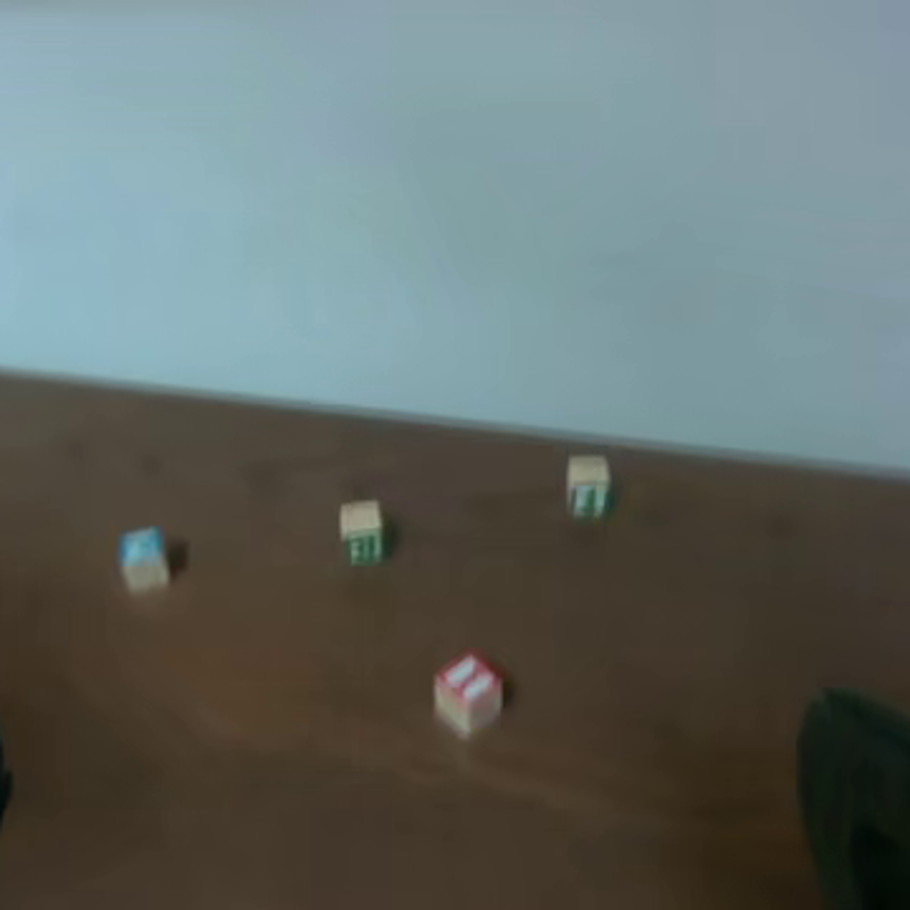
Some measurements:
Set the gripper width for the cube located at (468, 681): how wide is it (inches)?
1.7 inches
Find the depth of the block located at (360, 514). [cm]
61.8 centimeters
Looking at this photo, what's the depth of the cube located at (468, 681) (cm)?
49.6 centimeters
